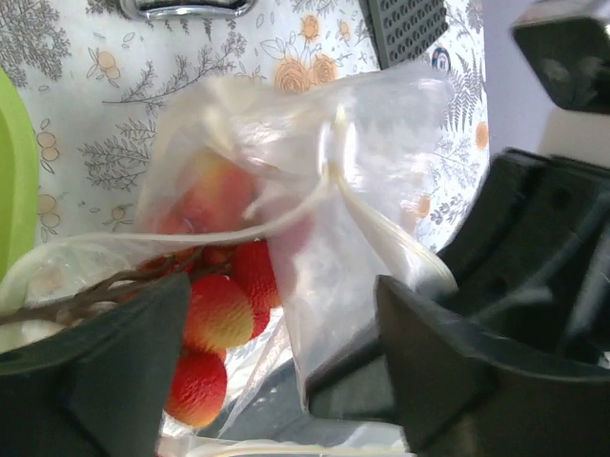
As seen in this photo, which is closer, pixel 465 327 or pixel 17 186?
pixel 465 327

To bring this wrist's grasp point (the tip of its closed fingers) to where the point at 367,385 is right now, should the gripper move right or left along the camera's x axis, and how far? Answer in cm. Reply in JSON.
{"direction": "right", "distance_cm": 3.2}

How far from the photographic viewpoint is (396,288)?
0.130m

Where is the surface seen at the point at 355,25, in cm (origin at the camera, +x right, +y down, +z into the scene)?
(4.7, -19.4, 39.3)

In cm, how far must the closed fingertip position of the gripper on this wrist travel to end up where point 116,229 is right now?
15.8

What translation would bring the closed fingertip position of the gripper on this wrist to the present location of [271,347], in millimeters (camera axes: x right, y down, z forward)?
(-21, 84, 211)

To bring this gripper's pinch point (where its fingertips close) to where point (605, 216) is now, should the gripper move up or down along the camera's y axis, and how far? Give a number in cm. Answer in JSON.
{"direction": "up", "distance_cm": 2.4}

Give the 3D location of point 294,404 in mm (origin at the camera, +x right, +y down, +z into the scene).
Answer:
(-11, 166, 385)

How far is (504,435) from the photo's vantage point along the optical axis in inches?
2.55

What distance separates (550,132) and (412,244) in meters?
0.072

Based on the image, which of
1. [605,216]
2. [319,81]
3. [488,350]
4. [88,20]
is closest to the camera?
[488,350]

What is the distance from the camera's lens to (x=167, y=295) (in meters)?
0.123

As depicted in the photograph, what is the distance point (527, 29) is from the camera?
0.138 metres

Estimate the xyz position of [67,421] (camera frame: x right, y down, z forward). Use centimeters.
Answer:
(-4.0, 3.3, 6.7)

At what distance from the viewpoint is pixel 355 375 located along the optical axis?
0.481 ft

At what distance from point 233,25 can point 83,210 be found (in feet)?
0.570

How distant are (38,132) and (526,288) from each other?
24.9 cm

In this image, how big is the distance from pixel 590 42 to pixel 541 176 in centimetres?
4.0

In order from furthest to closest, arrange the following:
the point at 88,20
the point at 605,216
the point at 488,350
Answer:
the point at 88,20 → the point at 605,216 → the point at 488,350

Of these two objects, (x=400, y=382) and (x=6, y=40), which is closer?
(x=400, y=382)

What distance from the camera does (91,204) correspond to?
0.806 feet

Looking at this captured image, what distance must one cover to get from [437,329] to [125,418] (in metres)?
0.074

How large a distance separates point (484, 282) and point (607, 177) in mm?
46

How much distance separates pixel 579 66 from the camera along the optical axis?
13.4cm

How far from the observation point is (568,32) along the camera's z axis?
0.126m

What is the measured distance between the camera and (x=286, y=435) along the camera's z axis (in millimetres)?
382

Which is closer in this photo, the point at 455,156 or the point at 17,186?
the point at 17,186
